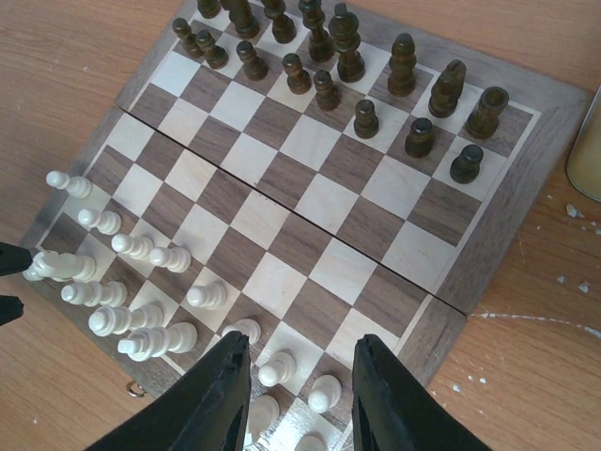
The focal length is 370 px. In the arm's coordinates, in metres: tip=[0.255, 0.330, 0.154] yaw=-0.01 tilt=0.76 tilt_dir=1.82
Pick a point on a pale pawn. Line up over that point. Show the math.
Pale pawn: pixel (78, 187)
Where the gripper would land: (355, 330)
Error right in the image ≈ -0.191 m
Error up in the image ≈ 0.097 m
Image right, in the arm's axes = (cos(yaw), sin(yaw)) = (cos(-0.01), sin(-0.01)) = (1.000, -0.010)
Image up, in the arm's axes = (-sin(yaw), cos(yaw)) = (0.010, 1.000)
Move = error right × image right + error up × image up = -0.191 × (1.000, -0.010) + 0.097 × (0.010, 1.000) = (-0.190, 0.099) m
Target = tip + move = (0.255, 0.330) + (-0.190, 0.099) = (0.065, 0.429) m
Length of the move = √((-0.190)² + 0.099²) = 0.214 m
Lined up already (within 0.02 m)? 0.214 ≥ 0.02, so no
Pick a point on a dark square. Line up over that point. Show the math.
Dark square: pixel (443, 211)
Where the gripper would land: (355, 330)
Error right in the image ≈ 0.052 m
Error up in the image ≈ 0.066 m
Image right, in the arm's axes = (cos(yaw), sin(yaw)) = (cos(-0.01), sin(-0.01)) = (1.000, -0.010)
Image up, in the arm's axes = (-sin(yaw), cos(yaw)) = (0.010, 1.000)
Move = error right × image right + error up × image up = 0.052 × (1.000, -0.010) + 0.066 × (0.010, 1.000) = (0.053, 0.065) m
Target = tip + move = (0.255, 0.330) + (0.053, 0.065) = (0.308, 0.395) m
Length of the move = √(0.053² + 0.065²) = 0.084 m
Lined up already (within 0.02 m)? 0.084 ≥ 0.02, so no
